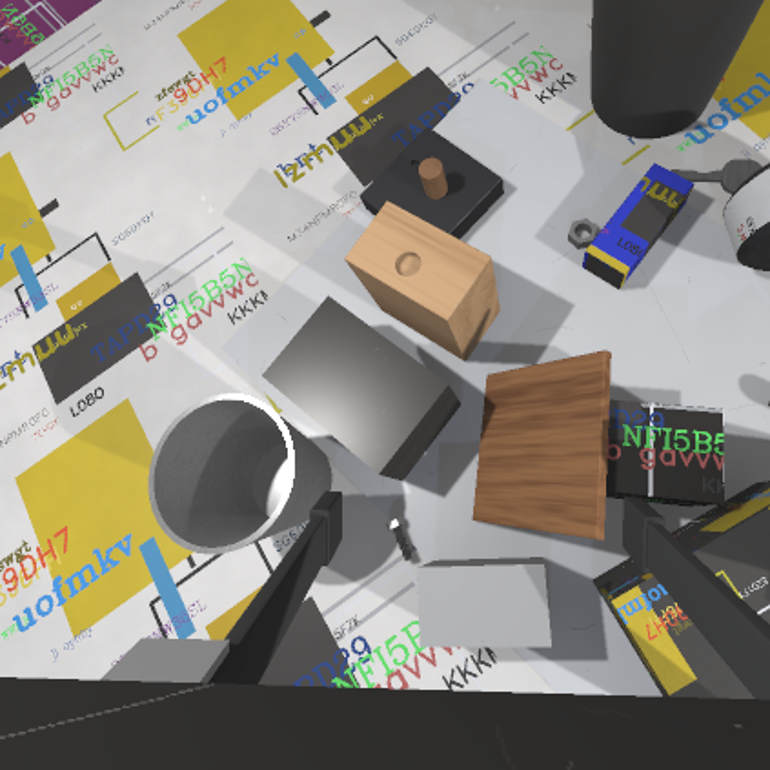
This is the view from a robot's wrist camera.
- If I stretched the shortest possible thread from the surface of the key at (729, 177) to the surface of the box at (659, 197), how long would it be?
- ~1 centimetre
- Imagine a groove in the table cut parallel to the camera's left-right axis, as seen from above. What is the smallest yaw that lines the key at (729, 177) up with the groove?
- ~11°
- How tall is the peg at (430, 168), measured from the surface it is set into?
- ~2 centimetres
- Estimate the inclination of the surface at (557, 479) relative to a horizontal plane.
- ~47°
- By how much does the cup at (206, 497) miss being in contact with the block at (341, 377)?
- ~1 centimetre
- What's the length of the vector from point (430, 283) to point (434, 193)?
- ~10 centimetres
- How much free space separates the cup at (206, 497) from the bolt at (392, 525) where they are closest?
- ~4 centimetres
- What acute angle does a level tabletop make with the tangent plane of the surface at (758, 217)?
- ~66°
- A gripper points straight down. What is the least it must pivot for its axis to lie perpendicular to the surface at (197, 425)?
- ~81°
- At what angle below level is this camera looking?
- ~70°
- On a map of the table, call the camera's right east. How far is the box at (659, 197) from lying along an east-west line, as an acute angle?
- ~49°
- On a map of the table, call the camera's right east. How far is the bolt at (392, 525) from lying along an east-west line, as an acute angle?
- ~68°
